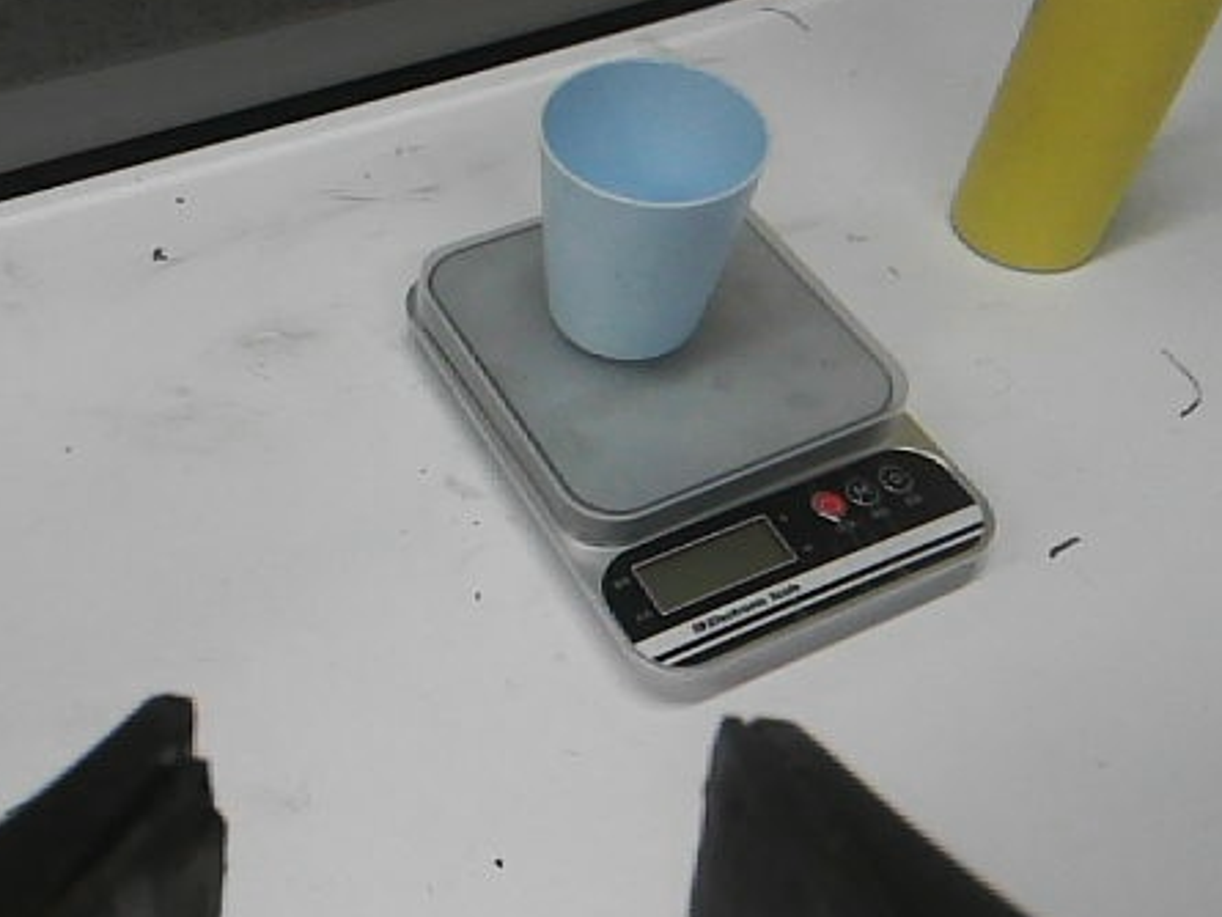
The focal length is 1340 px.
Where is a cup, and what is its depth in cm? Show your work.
Location: (657, 146)
Endpoints: (654, 61), (654, 355)
Size in pixels = 355 - 61 = 294 px
Physical size ~ 9.9 cm
Distance from the camera = focal length * physical size / size in pixels = 1340 * 9.9 / 294 = 45.1 cm
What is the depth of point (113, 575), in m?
0.465
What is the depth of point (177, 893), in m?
0.106
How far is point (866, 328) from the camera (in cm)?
55.9
